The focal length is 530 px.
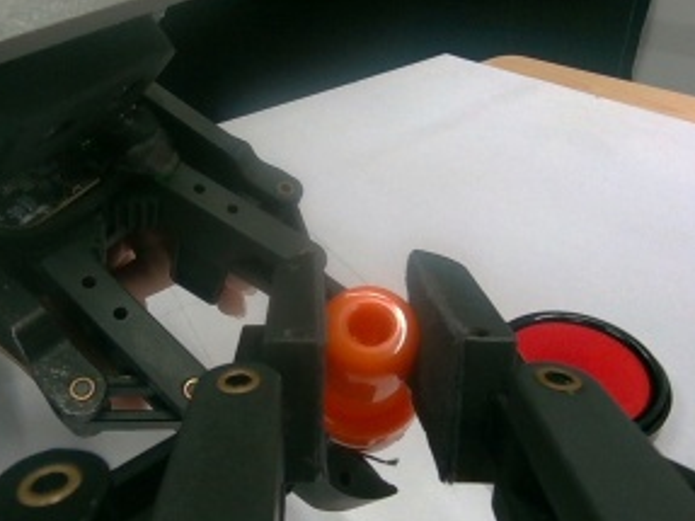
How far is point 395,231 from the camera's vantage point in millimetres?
324

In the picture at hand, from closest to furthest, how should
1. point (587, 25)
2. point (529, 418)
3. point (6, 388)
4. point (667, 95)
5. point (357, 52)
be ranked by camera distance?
point (529, 418) → point (6, 388) → point (667, 95) → point (357, 52) → point (587, 25)

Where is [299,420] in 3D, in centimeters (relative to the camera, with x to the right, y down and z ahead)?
(-0.7, 2.3, 7.5)

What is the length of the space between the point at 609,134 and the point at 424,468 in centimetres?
31.2

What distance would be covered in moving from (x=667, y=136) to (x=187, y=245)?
37.3 cm

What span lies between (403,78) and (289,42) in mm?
141

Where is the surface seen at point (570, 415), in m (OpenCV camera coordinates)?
(0.027, 0.019, 0.064)

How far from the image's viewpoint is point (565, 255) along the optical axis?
289 mm

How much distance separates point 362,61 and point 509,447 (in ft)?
2.160

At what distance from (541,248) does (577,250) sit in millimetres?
18

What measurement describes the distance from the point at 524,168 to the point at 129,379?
1.063ft

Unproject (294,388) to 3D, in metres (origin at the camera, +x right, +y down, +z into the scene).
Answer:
(-0.008, 0.018, 0.074)

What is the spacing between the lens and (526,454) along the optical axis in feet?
0.222

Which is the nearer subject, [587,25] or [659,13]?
[587,25]

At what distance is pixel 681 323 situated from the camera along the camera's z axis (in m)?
0.242

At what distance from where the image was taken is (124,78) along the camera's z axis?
105mm

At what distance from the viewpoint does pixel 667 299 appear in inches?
10.07

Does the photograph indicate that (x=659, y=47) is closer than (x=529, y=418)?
No

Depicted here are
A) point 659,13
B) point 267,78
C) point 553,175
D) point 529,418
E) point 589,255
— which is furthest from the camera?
point 659,13

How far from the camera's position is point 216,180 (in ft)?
0.483

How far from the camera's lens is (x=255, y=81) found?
1.833 feet

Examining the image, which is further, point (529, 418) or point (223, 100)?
point (223, 100)

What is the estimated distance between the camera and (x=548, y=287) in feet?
0.886
